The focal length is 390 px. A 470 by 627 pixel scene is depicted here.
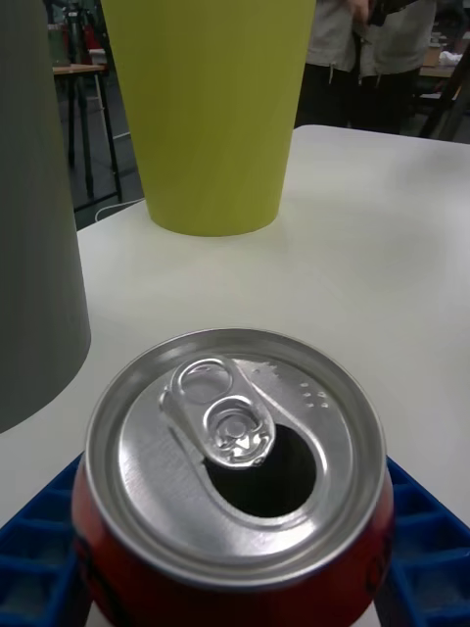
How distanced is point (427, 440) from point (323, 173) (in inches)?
19.12

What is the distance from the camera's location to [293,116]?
0.390 meters

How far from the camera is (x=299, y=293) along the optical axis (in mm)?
335

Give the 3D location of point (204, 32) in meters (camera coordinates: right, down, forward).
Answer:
(-0.022, -0.215, 0.290)

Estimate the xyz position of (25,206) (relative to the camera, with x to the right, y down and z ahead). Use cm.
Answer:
(-9.7, -5.1, 17.8)

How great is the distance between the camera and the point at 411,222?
460 mm

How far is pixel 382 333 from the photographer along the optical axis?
0.294m

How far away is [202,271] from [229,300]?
0.173ft

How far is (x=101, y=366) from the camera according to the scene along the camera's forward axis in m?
0.260

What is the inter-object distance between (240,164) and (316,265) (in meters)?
0.123

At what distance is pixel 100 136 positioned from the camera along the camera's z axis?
10.023 feet

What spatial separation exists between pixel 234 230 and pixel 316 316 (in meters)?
0.160

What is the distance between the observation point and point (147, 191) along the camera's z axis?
42.2 centimetres

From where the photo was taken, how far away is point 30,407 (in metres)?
0.225

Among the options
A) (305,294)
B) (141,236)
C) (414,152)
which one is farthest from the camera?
(414,152)

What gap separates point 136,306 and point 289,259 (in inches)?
6.23

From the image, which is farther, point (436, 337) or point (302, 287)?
point (302, 287)

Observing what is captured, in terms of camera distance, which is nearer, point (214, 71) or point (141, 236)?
point (214, 71)

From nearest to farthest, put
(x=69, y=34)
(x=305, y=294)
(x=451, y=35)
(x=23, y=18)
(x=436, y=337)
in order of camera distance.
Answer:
(x=23, y=18)
(x=436, y=337)
(x=305, y=294)
(x=451, y=35)
(x=69, y=34)

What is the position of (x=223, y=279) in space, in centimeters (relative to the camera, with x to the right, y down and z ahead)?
(-0.9, -3.3, 35.1)

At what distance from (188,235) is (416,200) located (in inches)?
12.64

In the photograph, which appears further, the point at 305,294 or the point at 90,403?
the point at 305,294

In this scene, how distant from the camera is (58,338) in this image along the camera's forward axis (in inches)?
8.91
